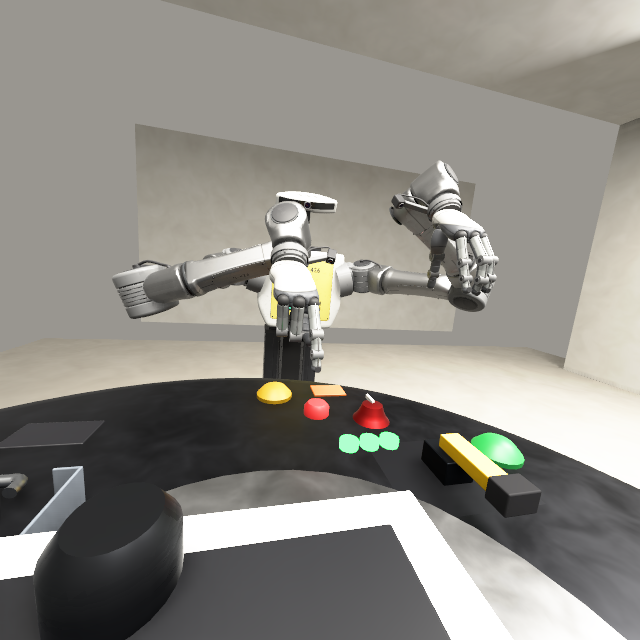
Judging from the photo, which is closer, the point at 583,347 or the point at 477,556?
the point at 477,556

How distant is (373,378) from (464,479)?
295.2cm

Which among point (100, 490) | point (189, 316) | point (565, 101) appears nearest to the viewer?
point (100, 490)

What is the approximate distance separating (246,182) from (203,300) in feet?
7.820

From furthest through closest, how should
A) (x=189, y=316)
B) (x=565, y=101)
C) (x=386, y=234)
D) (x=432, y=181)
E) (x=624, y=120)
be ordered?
(x=386, y=234) → (x=189, y=316) → (x=624, y=120) → (x=565, y=101) → (x=432, y=181)

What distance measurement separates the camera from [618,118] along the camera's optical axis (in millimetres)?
3524

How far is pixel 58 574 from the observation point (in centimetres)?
10.8

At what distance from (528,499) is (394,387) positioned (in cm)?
286.6

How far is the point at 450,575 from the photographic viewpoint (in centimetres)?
16.4

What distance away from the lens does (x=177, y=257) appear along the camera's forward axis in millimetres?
5180

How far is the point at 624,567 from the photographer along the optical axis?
263 millimetres

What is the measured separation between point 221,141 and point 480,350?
6.018 meters

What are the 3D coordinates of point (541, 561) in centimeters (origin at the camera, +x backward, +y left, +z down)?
(-26.2, -20.9, 22.8)

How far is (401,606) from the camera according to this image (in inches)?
5.26

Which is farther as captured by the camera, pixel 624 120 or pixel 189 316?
pixel 189 316

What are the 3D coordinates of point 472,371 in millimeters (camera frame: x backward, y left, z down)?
(-3782, -2079, 702)

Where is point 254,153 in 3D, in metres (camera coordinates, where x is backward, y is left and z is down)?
(-5.149, 1.216, -3.090)

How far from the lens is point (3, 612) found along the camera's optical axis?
120 mm

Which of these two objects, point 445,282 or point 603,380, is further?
point 603,380

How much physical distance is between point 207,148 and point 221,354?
3.826m

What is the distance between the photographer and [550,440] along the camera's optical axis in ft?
7.184

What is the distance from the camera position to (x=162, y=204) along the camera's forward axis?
16.318 ft

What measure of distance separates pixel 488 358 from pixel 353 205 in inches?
150.39
